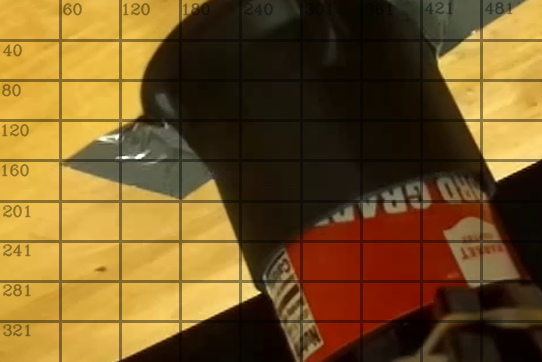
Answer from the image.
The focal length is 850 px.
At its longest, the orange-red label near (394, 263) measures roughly 6.9 centimetres.
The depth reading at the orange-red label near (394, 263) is 22.7 centimetres.
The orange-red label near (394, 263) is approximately 3.3 centimetres in width.
